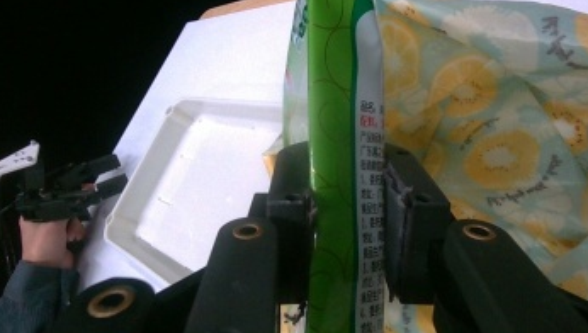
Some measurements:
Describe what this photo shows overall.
A black gripper holds a shiny green packet upright in front of the camera, above a white table. Behind it are a shallow white tray and a crinkled material printed with yellow fruit slices. At the left, a hand in a dark sleeve is near another black gripper-like device.

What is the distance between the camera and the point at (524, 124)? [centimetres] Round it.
24 cm

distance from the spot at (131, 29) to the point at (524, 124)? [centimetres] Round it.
110 cm

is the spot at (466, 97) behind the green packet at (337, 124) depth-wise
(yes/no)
Yes

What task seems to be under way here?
A gripper seems to be picking up or moving a packaged item.

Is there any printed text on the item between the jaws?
Yes, along its side.

